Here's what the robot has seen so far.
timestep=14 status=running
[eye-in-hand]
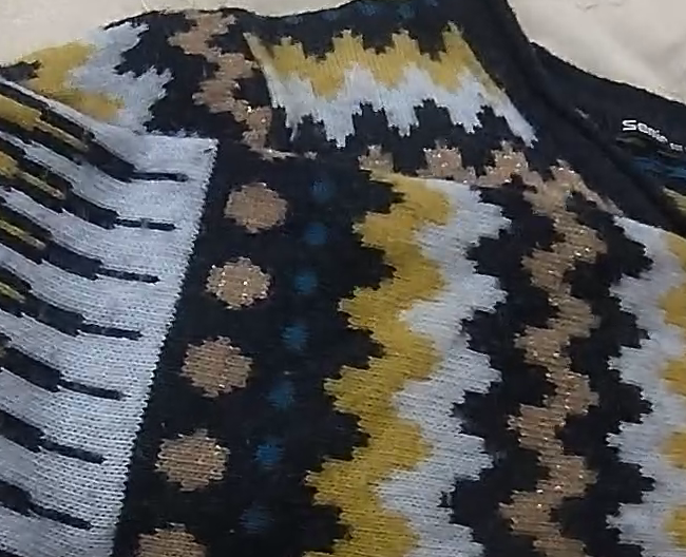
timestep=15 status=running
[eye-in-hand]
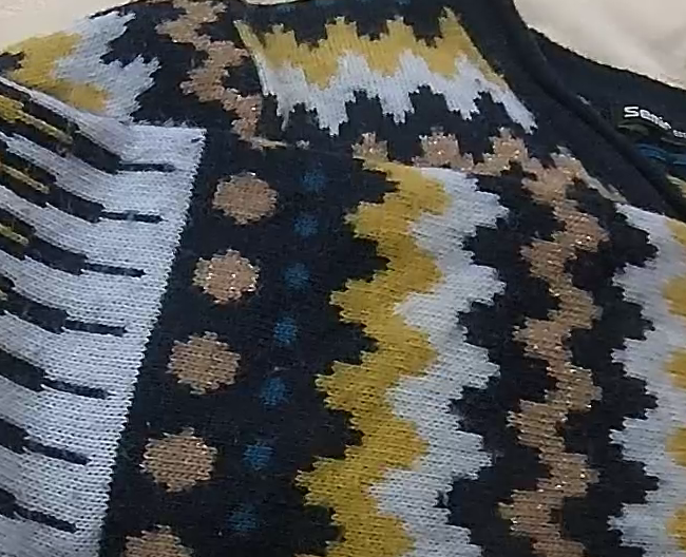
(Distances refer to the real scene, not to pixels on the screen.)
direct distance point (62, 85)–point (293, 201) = 5.8 centimeters
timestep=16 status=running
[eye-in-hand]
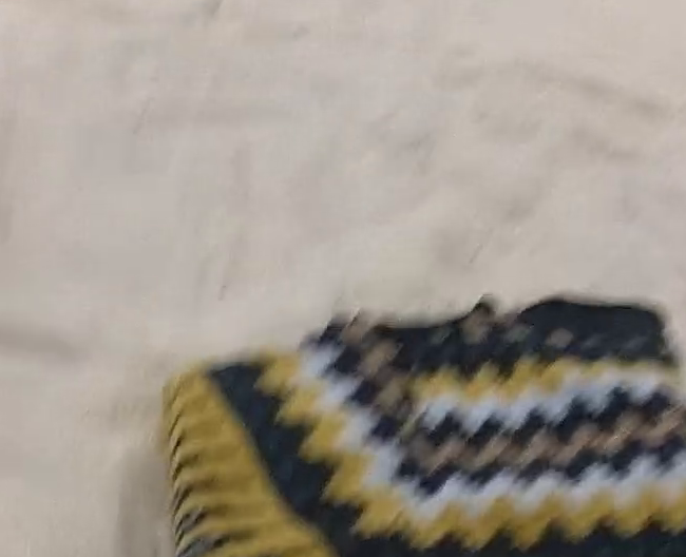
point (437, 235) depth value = 41.6 centimeters
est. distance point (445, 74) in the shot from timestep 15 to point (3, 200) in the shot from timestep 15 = 10.7 centimeters
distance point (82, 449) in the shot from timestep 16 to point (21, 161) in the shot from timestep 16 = 21.4 centimeters
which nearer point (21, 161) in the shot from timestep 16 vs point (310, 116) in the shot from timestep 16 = Point (21, 161) in the shot from timestep 16
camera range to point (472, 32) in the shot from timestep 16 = 66.3 centimeters
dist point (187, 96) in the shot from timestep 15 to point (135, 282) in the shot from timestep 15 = 4.9 centimeters
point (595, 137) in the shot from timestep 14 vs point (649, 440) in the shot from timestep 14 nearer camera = Point (649, 440) in the shot from timestep 14
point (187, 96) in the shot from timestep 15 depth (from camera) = 16.9 centimeters
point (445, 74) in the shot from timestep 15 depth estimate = 19.1 centimeters
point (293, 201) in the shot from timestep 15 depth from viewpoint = 15.8 centimeters
